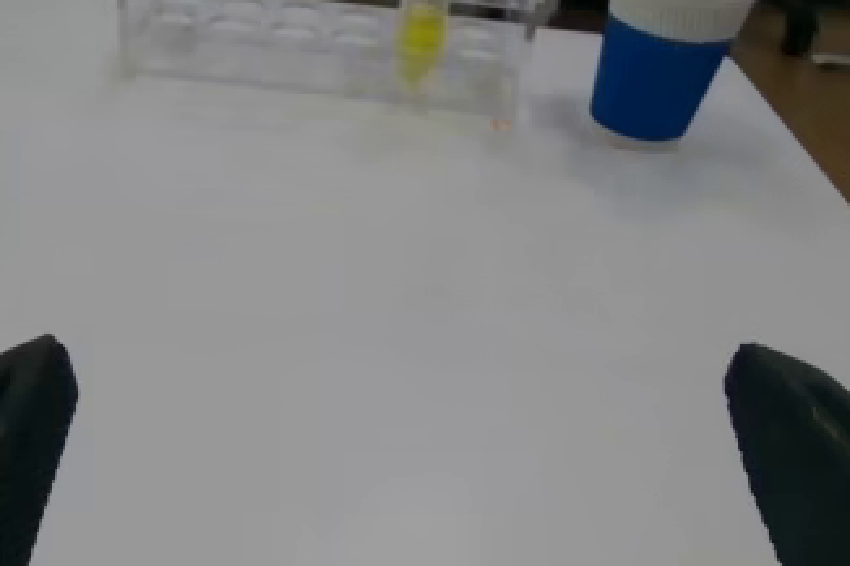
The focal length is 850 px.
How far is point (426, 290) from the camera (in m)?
0.38
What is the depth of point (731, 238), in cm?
43.3
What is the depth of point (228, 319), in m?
0.35
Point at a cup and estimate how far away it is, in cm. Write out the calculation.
Pixel: (676, 19)
Endpoints: (605, 36), (719, 65)
Apparent size = sqrt((719 - 605)**2 + (65 - 36)**2) = 118 px
True size ~ 6.3 cm
Distance from the camera = focal length * true size / apparent size = 850 * 6.3 / 118 = 45.4 cm
